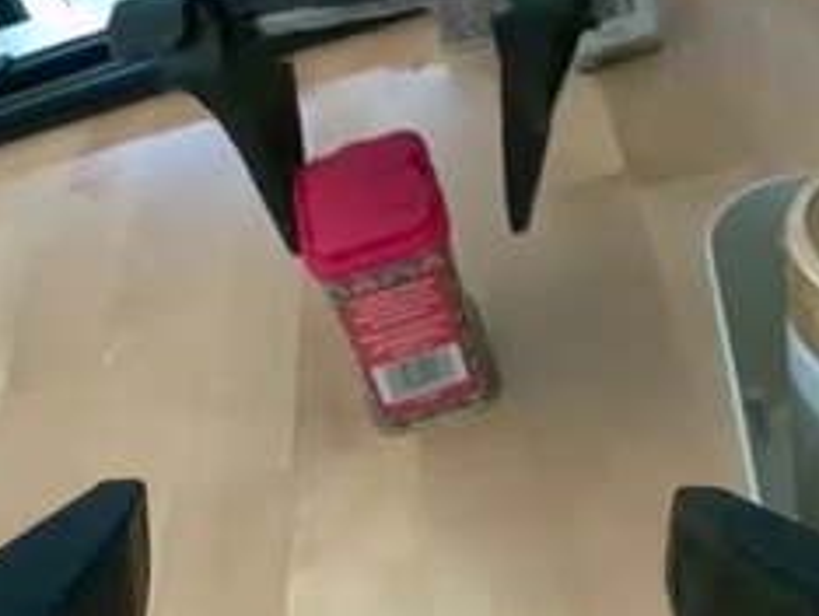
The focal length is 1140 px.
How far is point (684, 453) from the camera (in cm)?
35.1
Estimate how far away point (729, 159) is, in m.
0.442
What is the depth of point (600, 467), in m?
0.358
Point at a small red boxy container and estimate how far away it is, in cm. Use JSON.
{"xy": [372, 194], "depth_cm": 36.8}
